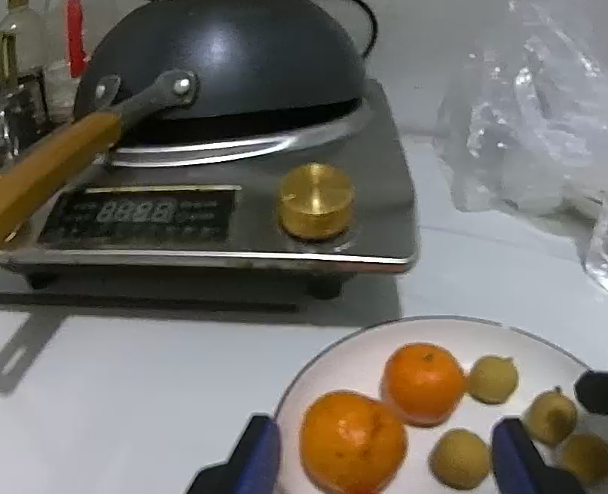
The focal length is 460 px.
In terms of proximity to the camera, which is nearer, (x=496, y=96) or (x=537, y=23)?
(x=537, y=23)

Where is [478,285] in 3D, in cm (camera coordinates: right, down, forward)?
(12.9, 2.7, 32.4)

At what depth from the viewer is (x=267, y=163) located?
0.306 meters

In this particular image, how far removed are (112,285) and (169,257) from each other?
9.9 cm

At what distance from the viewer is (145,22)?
357 millimetres

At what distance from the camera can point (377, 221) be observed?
0.837 ft

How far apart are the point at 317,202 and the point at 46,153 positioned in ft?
0.557

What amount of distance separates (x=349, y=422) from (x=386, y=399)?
2.01 inches

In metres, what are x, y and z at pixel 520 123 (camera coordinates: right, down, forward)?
(0.185, -0.114, 0.366)

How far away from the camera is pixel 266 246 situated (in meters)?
0.243

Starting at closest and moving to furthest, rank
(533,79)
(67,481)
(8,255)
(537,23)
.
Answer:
(67,481), (8,255), (537,23), (533,79)

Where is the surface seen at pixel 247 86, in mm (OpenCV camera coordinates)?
(-47, -125, 345)

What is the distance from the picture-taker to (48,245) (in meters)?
0.253

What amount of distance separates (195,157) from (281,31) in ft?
0.491

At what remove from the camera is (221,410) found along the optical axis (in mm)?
229

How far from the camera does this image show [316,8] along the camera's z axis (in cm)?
42.7

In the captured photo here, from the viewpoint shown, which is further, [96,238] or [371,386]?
[96,238]

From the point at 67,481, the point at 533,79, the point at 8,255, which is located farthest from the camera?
the point at 533,79

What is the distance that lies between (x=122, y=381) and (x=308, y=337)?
11.6 centimetres

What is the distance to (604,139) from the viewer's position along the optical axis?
1.043 ft

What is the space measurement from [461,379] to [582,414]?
0.071 metres

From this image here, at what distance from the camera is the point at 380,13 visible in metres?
0.565

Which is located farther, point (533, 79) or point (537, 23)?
point (533, 79)
